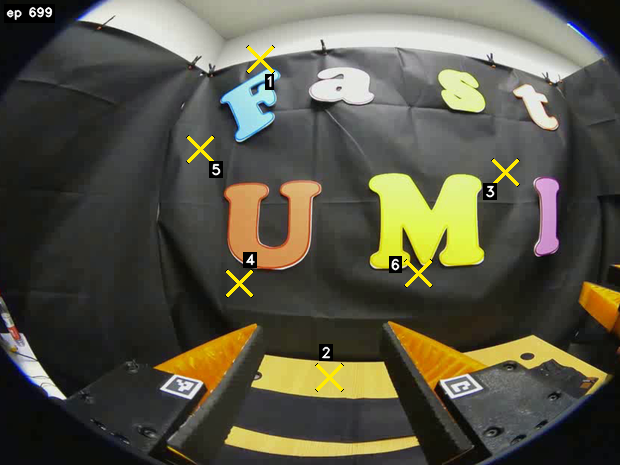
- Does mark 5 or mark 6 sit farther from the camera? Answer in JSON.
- {"value": "mark 5"}
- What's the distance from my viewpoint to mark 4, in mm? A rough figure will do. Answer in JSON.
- {"value_mm": 683}
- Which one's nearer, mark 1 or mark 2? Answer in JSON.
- {"value": "mark 2"}
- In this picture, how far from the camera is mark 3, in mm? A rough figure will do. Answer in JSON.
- {"value_mm": 518}
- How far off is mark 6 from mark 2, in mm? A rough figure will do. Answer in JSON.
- {"value_mm": 389}
